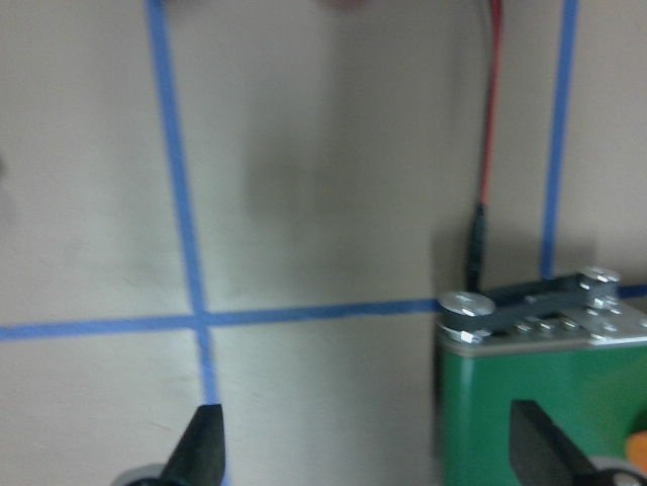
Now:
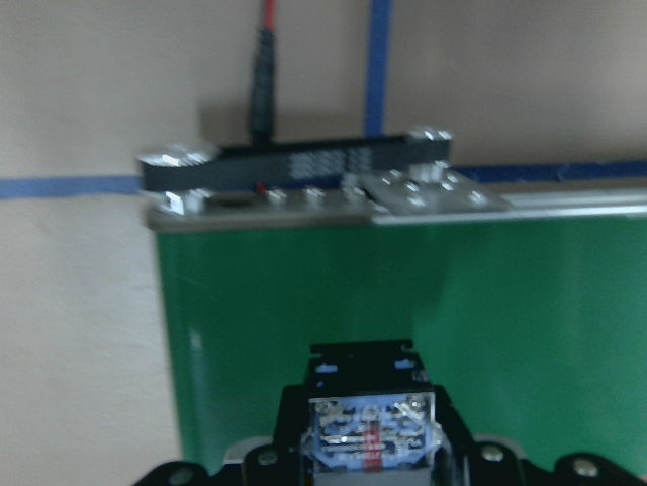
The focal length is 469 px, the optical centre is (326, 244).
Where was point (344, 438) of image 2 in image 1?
out of view
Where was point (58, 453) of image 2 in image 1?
out of view
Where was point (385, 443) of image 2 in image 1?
out of view
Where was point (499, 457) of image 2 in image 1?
on the gripper
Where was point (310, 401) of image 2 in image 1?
moved
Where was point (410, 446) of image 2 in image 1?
out of view
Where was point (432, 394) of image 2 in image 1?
on the gripper
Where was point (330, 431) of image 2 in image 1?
out of view
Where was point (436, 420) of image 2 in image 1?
on the gripper
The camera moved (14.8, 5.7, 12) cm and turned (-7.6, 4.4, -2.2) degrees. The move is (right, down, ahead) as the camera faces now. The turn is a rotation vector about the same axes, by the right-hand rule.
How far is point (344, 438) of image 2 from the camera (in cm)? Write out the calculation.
Match in image 1: out of view, so can't triangulate
Depth ≈ 13.7 cm
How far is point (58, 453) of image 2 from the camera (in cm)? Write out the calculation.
Match in image 1: out of view, so can't triangulate
Depth ≈ 27.7 cm
